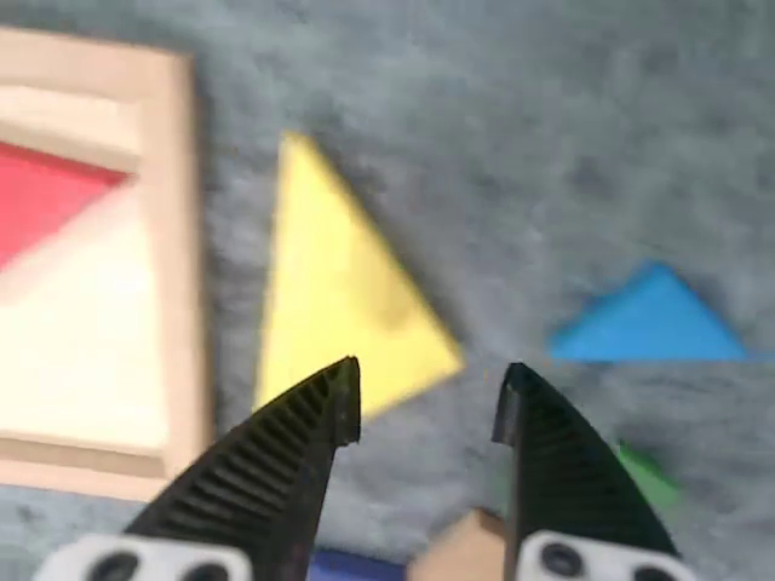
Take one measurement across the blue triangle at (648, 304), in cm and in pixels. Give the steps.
Physical size ≈ 2.5 cm
Endpoints: (648, 265), (649, 360)
Size in pixels = √((649 − 648)² + (360 − 265)²) = 95 px
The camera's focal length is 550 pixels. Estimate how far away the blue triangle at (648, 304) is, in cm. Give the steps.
Depth = focal length × physical size / size in pixels = 550 × 2.5 / 95 = 14.5 cm
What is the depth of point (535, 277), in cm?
14.1
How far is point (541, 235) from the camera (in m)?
0.136
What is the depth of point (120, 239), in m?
0.141
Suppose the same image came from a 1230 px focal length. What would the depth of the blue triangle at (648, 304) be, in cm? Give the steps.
Depth = focal length × physical size / size in pixels = 1230 × 2.5 / 95 = 32.4 cm
